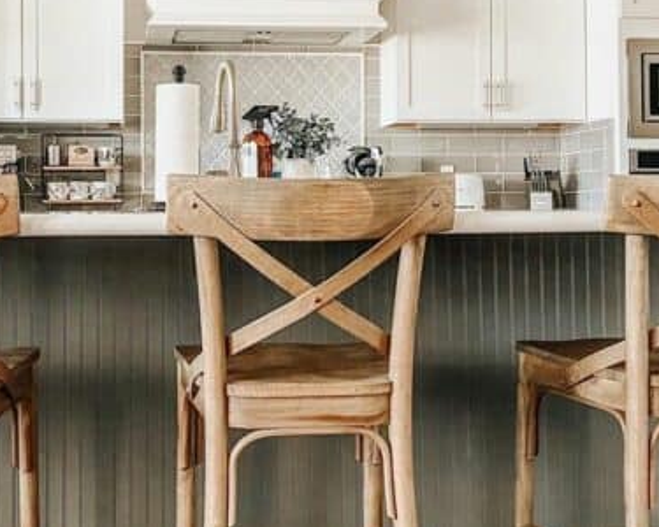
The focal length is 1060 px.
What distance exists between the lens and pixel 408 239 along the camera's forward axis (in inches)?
75.9

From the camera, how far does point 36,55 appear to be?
435 centimetres

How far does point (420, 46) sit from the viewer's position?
469 centimetres

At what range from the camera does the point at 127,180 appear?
4738 millimetres

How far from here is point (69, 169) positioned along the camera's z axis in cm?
462

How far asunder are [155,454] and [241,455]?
21 centimetres

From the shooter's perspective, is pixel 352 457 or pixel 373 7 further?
pixel 373 7

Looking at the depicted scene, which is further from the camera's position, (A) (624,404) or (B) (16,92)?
(B) (16,92)

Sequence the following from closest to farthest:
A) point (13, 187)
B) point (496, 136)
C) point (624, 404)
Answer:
point (13, 187) → point (624, 404) → point (496, 136)

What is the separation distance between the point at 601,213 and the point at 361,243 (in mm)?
589

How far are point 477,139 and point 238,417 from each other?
11.0 feet

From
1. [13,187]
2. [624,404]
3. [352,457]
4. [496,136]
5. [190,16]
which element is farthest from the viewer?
[496,136]

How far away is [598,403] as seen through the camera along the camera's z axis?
220 centimetres

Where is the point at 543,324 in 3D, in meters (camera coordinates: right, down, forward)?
(0.51, 0.14, 2.63)

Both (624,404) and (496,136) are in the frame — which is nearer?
(624,404)

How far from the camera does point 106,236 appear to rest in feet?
7.34

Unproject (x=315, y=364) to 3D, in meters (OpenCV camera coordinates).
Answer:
(-0.03, 0.19, 2.06)

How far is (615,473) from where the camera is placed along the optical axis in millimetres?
2711

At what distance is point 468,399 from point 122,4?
2.61m

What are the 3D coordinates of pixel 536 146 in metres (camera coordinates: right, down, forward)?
(0.97, -0.56, 5.11)

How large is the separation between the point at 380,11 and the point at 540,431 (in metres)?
2.53

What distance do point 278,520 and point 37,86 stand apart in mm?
2512

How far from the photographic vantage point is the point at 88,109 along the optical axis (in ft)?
14.5
